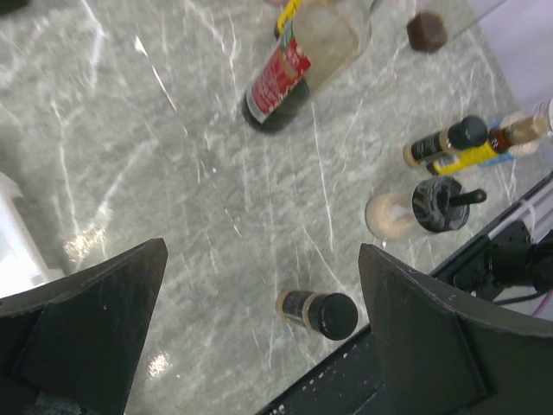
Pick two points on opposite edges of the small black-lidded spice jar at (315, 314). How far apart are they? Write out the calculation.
Physical size ≈ 3.6 cm
Endpoints: (310, 329), (324, 294)
Size in pixels = √((324 − 310)² + (329 − 294)²) = 38 px
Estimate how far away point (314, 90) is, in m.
0.317
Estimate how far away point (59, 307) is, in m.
0.077
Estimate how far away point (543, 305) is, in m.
0.575
